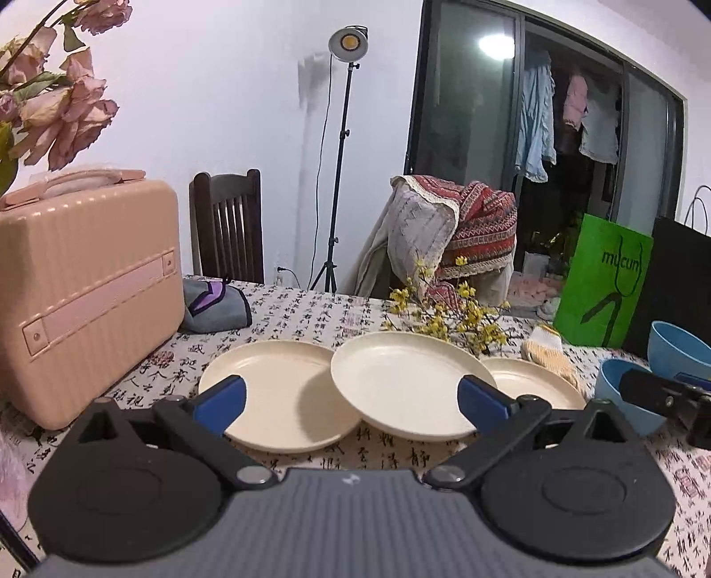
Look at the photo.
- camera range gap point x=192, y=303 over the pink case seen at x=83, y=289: 24.7 cm.
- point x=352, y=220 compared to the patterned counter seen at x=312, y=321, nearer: The patterned counter seen at x=312, y=321.
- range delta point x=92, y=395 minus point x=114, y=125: -13.5 cm.
